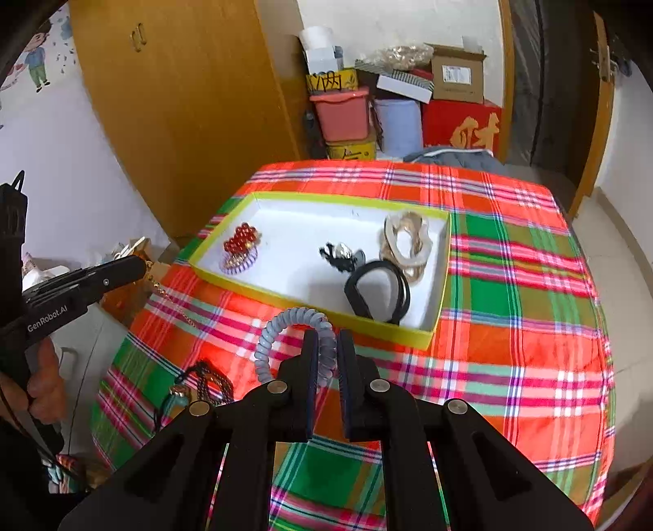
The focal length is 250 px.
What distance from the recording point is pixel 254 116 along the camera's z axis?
2.116 ft

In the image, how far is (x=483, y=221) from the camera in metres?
0.278

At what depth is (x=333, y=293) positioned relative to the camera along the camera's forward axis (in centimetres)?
24.7

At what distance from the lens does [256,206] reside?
14.45 inches

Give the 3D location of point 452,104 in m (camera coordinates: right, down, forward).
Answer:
(0.528, -0.683, 0.799)

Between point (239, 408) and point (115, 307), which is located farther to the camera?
point (115, 307)

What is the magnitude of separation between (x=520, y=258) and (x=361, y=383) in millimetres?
268

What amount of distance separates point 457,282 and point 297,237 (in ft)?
0.636

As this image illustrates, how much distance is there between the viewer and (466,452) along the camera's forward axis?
4.2 centimetres

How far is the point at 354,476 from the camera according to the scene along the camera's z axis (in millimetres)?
134

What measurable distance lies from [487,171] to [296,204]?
744 millimetres

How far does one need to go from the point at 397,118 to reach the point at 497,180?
0.673 meters

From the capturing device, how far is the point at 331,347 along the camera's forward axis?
121mm

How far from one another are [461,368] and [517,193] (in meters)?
0.306

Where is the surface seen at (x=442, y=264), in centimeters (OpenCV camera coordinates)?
(11.7, -0.2, 23.4)

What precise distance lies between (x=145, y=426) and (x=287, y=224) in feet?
1.013

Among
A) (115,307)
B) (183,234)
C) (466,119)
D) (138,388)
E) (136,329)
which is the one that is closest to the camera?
(138,388)

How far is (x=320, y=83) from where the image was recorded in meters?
0.765

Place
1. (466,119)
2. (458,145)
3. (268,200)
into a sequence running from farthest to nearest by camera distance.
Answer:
(458,145) → (466,119) → (268,200)

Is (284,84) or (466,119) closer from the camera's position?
(284,84)

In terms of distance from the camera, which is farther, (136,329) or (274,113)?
(274,113)

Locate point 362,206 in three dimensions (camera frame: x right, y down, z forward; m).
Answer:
(0.043, -0.072, 0.299)

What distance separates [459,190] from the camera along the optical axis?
327mm
